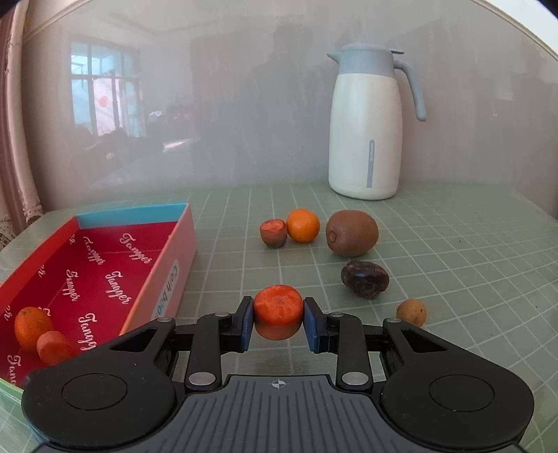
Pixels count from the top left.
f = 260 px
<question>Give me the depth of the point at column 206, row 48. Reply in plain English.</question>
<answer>Measured from the camera, the point at column 206, row 48 is 38.9 centimeters away.</answer>
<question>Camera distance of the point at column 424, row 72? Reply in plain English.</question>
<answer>The photo places the point at column 424, row 72 at a depth of 41.1 centimeters.</answer>
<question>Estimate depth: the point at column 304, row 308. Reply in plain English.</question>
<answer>The point at column 304, row 308 has a depth from the camera of 13.0 centimeters.</answer>
